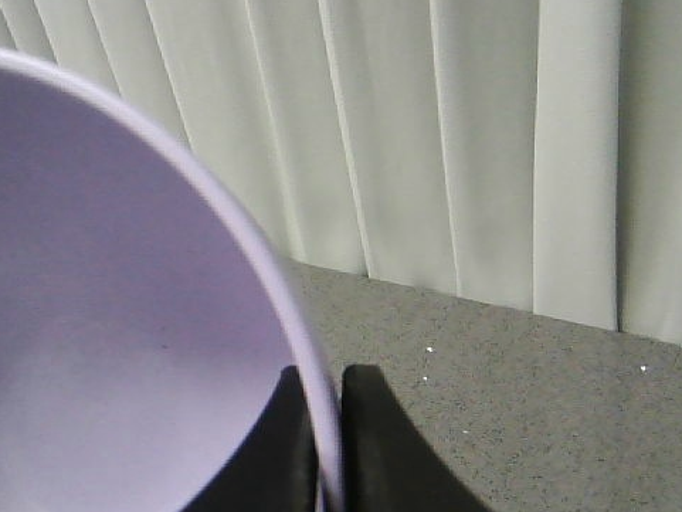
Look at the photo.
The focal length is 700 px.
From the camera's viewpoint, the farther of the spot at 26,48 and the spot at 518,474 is the spot at 26,48.
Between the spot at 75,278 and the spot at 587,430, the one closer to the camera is the spot at 75,278.
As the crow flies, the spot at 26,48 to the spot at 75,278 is 97 cm.
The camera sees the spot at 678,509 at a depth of 59 cm.
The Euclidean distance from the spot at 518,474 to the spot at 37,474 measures 56 cm.
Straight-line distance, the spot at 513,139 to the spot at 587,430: 30 cm.
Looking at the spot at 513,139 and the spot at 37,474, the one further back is the spot at 513,139.
